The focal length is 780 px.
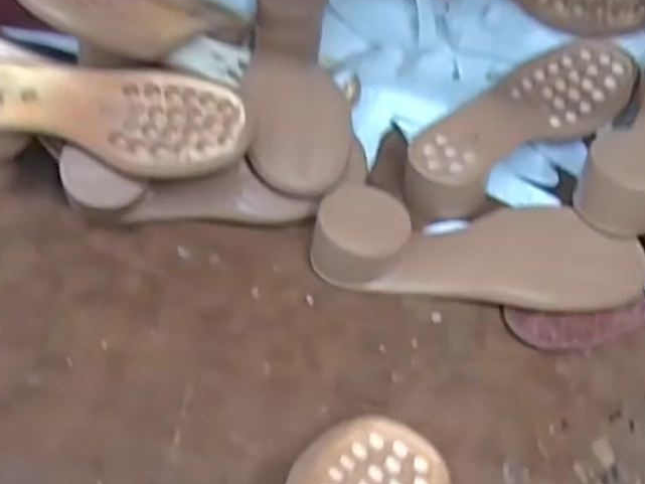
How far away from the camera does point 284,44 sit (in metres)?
0.71

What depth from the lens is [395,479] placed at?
18.29 inches

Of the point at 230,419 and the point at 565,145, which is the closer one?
the point at 230,419

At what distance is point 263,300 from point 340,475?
0.17 meters

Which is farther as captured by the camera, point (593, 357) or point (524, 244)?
point (524, 244)

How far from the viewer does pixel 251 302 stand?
57.6 centimetres

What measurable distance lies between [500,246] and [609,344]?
0.11 m

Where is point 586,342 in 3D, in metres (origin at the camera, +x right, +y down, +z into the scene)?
(0.183, 0.070, 0.553)

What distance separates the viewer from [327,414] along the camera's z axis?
0.51 metres

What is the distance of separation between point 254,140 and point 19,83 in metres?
0.18

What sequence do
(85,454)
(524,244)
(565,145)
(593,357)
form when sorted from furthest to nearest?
(565,145)
(524,244)
(593,357)
(85,454)

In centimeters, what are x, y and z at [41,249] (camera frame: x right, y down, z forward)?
(-22.2, 0.6, 60.6)

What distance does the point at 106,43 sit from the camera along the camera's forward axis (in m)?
0.57

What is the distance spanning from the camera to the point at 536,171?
2.183ft

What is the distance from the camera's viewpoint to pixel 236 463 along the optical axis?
49.3 centimetres

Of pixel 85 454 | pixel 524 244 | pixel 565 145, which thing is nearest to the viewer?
pixel 85 454

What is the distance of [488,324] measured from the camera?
563 mm

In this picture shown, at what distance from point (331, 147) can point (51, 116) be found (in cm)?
21.6

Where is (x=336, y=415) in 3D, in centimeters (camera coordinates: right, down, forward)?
(0.9, 11.4, 51.4)

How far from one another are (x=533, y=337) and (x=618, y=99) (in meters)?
0.26

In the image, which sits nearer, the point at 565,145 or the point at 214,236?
the point at 214,236

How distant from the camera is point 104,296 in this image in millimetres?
579

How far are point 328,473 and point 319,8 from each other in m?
0.42
